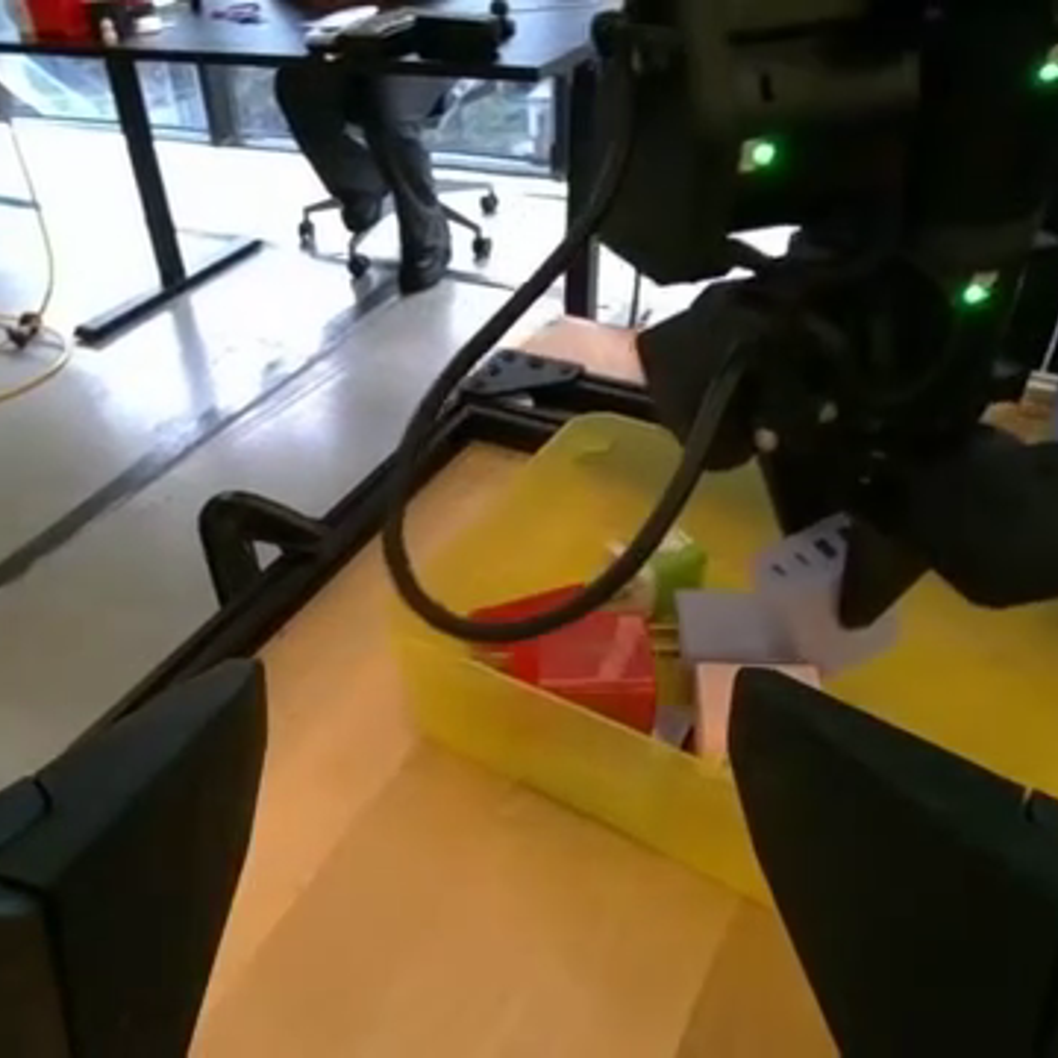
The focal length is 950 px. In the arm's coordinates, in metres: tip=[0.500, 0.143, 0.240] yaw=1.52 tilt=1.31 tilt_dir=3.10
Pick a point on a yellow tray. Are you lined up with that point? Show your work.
Yellow tray: pixel (589, 721)
Spot straight below the gripper: below the picture
Error right in the picture ≈ 0.046 m
Error up in the picture ≈ 0.160 m
Picture right, in the arm's axes = (cos(yaw), sin(yaw)) = (cos(1.52), sin(1.52)) = (0.051, 0.999)
Picture up, in the arm's axes = (-sin(yaw), cos(yaw)) = (-0.999, 0.051)
Move = error right × picture right + error up × picture up = 0.046 × (0.051, 0.999) + 0.160 × (-0.999, 0.051) = (-0.157, 0.054) m
Goal = tip + move = (0.500, 0.143) + (-0.157, 0.054) = (0.343, 0.197) m
Distance to move = √((-0.157)² + 0.054²) = 0.166 m
Lined up (within 0.02 m)? 0.166 ≥ 0.02, so no
